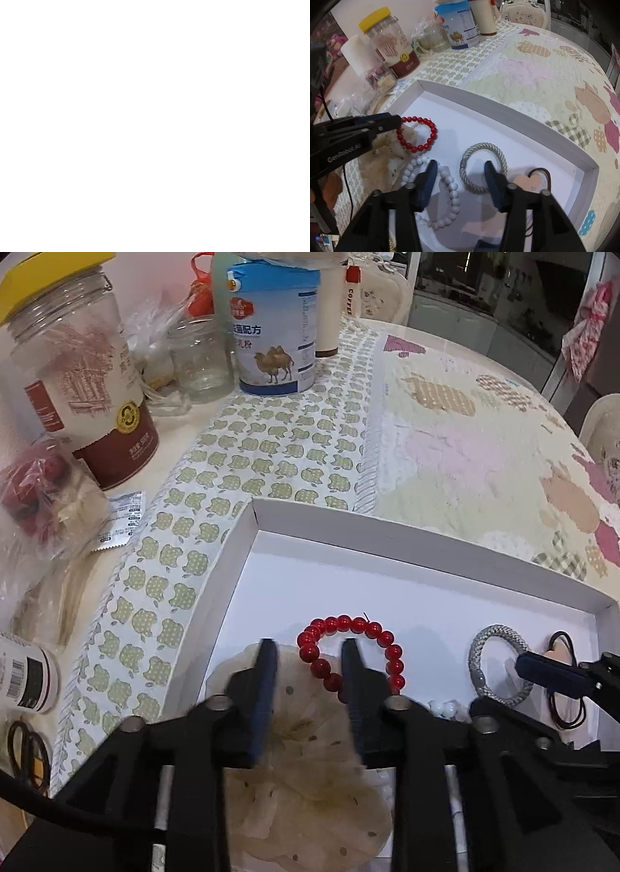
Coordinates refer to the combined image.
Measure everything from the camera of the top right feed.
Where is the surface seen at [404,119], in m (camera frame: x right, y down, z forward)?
(-0.087, -0.020, 0.171)

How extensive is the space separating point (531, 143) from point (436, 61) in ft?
1.090

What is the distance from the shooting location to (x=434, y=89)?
0.684 feet

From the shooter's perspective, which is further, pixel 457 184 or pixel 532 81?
pixel 532 81

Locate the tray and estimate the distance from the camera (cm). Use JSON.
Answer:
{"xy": [484, 101], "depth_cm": 14.8}

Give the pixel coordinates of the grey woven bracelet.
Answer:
(483, 167)

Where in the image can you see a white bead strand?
(445,186)

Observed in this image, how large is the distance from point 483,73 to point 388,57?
0.923 feet

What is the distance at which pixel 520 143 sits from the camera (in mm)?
135

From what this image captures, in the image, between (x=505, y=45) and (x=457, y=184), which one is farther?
(x=505, y=45)

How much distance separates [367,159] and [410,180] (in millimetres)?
88

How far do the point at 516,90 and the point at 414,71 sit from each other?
308 mm

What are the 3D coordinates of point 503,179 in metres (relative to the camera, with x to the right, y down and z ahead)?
(0.037, 0.039, 0.088)

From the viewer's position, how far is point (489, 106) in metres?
0.150

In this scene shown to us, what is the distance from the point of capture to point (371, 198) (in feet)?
0.187

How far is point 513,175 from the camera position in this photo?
0.396 feet

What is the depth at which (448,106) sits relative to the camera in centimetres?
19.5

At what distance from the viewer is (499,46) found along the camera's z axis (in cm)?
27.1

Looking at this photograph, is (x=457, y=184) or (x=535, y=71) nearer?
(x=457, y=184)

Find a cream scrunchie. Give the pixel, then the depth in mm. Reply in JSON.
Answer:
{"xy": [387, 151], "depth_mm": 152}

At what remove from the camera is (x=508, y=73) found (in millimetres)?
204
